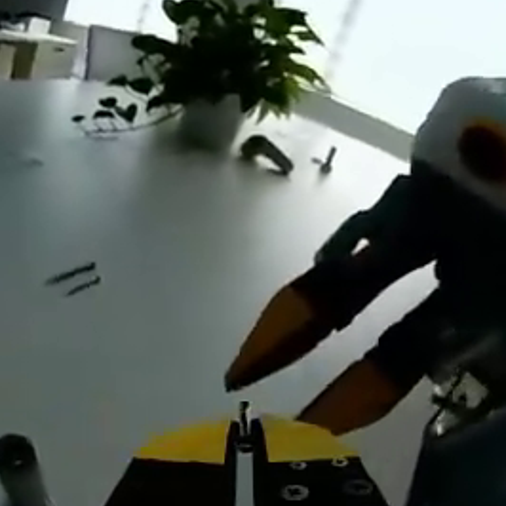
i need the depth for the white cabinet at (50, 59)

269.3 centimeters.

